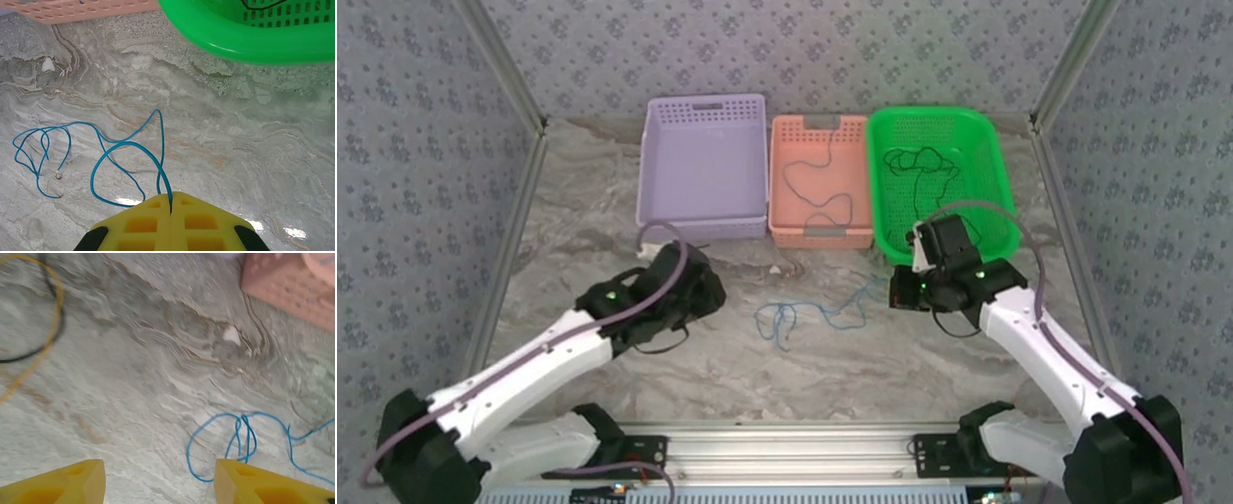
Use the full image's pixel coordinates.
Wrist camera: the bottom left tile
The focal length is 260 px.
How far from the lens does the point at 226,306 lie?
0.27 metres

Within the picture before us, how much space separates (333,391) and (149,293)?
0.849ft

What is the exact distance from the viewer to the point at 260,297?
276 mm

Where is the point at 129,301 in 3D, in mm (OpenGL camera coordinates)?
(-34, 67, -224)

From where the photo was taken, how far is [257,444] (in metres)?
0.27

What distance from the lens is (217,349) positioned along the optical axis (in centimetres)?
25.9

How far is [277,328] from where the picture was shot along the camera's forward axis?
293 mm

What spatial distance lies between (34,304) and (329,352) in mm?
334

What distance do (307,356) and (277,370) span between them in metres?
0.05

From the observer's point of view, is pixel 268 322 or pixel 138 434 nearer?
pixel 138 434

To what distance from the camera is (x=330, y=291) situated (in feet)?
0.73

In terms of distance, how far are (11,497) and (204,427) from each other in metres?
0.20

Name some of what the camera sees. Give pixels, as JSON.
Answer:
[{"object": "yellow wire", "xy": [54, 318]}, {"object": "blue cable", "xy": [241, 439]}]

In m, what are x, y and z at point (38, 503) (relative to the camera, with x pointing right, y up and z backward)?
(-0.036, -0.035, -0.070)

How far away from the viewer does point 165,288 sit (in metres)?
0.24

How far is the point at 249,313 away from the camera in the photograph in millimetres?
278

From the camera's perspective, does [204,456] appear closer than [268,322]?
Yes
